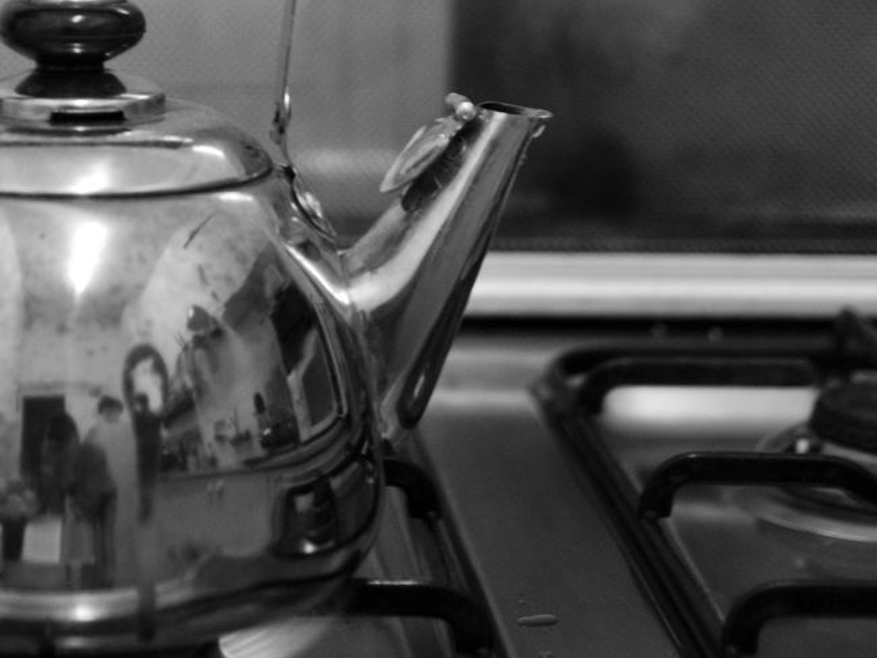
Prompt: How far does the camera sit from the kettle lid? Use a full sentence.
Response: The kettle lid appears at a camera distance of 31.7 inches.

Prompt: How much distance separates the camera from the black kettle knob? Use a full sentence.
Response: The distance from the camera to the black kettle knob is 31.9 inches.

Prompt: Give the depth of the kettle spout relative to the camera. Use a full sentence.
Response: From where the picture was taken, the kettle spout is about 33.8 inches away.

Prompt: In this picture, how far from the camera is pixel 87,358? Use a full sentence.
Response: Relative to the camera, pixel 87,358 sits at a depth of 29.9 inches.

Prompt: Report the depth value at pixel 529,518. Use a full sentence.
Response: The camera sees pixel 529,518 at a depth of 38.4 inches.

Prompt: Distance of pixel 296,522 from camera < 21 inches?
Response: No.

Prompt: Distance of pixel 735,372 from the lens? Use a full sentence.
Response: From where the picture was taken, pixel 735,372 is about 43.7 inches away.

